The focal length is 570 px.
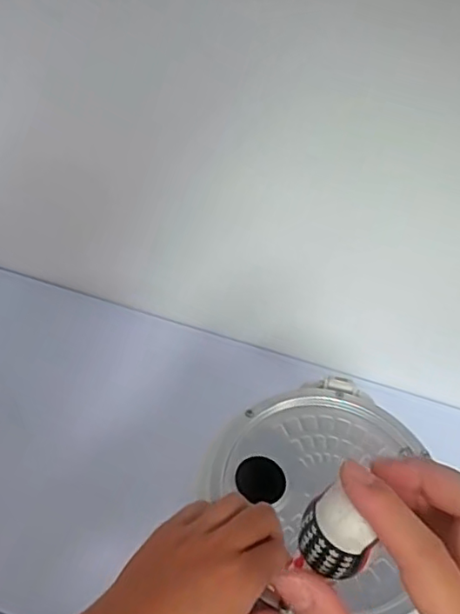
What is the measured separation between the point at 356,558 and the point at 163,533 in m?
0.177

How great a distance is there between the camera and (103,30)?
0.716 meters

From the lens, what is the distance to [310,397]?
50.7 centimetres

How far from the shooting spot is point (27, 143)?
764 mm

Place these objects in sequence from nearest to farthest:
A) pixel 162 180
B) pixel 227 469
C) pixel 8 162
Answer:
pixel 227 469
pixel 8 162
pixel 162 180

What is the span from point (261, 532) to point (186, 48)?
2.090ft

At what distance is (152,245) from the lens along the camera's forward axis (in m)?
0.898

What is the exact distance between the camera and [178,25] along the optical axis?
2.433 feet

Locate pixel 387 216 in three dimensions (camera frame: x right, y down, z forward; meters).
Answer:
(0.232, -0.134, 0.835)

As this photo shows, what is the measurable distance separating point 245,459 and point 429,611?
0.844ft

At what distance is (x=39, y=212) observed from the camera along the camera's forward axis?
0.822 m

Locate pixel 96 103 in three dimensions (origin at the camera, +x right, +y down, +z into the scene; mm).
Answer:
(-183, -277, 762)

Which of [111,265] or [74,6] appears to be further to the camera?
[111,265]

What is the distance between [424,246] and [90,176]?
49.5cm

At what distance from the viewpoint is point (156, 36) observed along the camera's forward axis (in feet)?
2.429

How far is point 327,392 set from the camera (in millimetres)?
512

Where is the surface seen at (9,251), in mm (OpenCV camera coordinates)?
(-332, -83, 844)

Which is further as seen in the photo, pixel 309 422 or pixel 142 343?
pixel 142 343

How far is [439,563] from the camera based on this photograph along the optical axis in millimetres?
228

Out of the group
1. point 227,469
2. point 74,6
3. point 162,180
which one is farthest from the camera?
point 162,180

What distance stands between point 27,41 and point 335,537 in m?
0.678

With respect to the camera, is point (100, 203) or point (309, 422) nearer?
point (309, 422)

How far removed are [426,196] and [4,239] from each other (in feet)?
2.025
